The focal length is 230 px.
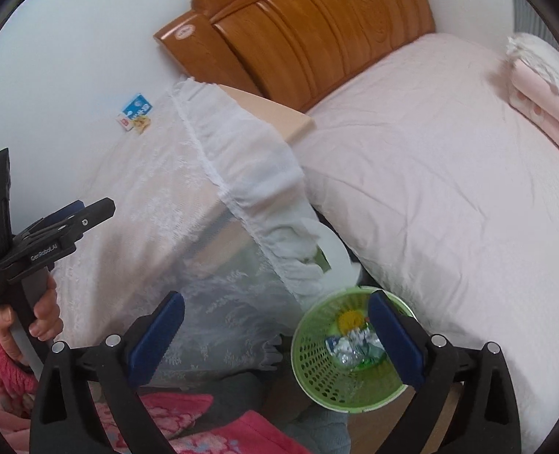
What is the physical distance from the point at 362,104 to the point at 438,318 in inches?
25.72

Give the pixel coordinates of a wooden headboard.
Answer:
[305, 36]

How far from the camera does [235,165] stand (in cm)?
25.5

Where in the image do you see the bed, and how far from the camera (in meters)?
(441, 164), 0.458 meters

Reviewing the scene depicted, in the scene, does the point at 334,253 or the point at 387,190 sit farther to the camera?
the point at 334,253

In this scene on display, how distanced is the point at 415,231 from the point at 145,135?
0.695 meters

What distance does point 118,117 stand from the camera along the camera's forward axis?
1.686 feet

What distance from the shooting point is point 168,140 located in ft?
1.276

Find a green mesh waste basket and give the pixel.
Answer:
(314, 359)

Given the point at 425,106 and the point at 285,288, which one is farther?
the point at 425,106

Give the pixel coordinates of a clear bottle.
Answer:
(351,350)

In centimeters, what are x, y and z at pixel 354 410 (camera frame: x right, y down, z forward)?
(14.3, 34.5, 30.8)

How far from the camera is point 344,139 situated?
603 mm

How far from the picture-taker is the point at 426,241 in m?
0.415

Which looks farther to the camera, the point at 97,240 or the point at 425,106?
the point at 425,106

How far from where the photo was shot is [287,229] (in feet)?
1.002

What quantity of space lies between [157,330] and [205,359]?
19.93 inches

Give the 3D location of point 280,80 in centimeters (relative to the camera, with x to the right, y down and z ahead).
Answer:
(0.5, -43.8, 57.8)

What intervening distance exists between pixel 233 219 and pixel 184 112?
1.040ft

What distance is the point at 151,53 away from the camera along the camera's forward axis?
0.444 metres

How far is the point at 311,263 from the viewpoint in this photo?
404 mm
